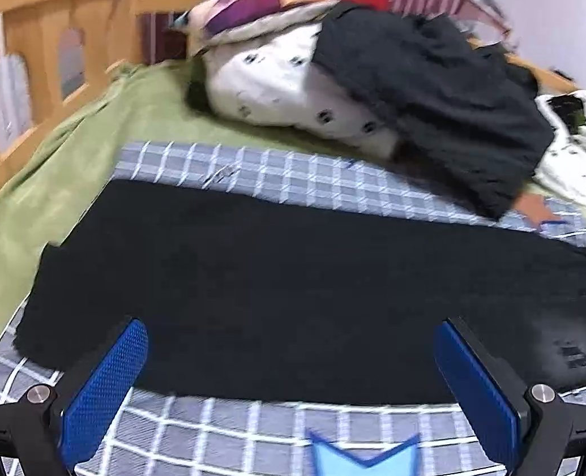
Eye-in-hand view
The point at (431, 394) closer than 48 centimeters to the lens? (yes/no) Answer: Yes.
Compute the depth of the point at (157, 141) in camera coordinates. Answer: Roughly 62.6 centimeters.
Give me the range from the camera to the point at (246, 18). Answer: Roughly 58.4 centimeters.
